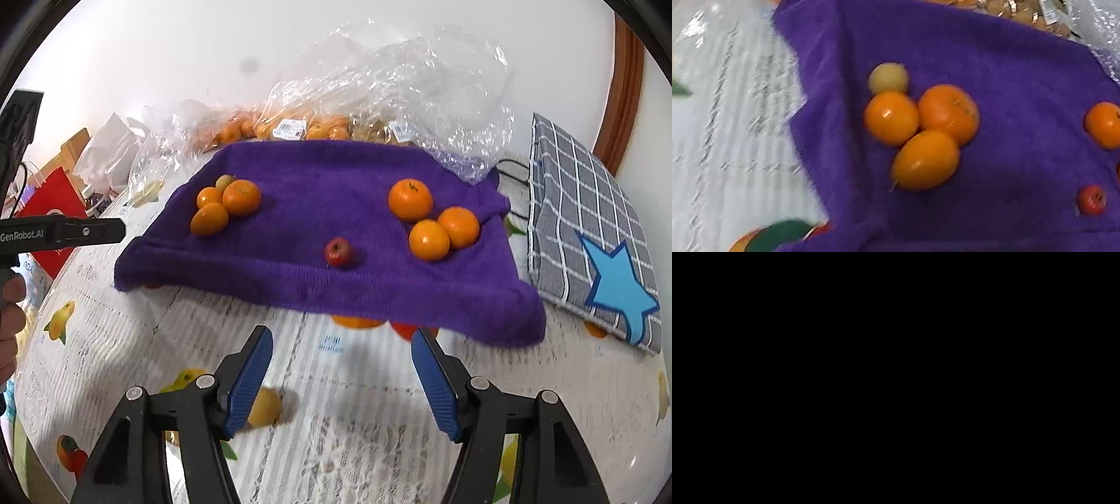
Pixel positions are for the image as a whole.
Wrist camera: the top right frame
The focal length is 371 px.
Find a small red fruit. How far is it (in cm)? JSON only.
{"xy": [1091, 200], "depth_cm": 22.6}
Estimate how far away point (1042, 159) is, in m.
0.26
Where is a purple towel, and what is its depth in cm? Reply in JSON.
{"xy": [979, 89], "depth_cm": 28.2}
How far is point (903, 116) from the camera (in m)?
0.21
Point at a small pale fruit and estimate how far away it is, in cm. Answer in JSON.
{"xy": [888, 78], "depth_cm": 23.3}
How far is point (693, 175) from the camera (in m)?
0.20
